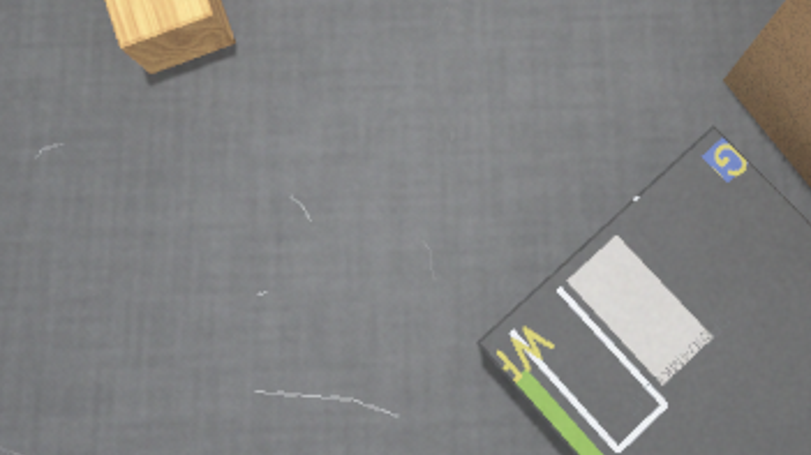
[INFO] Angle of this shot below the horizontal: 80 degrees
